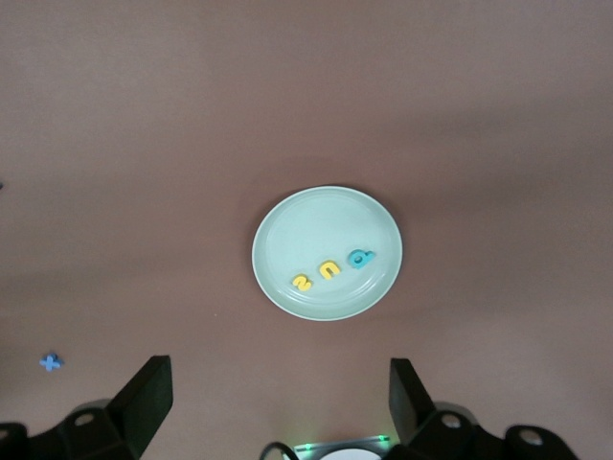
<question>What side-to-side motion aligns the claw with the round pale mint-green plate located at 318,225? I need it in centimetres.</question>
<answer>right 2.7 cm</answer>
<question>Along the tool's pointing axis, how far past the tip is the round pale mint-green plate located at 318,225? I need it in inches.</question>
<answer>approx. 13.2 in</answer>
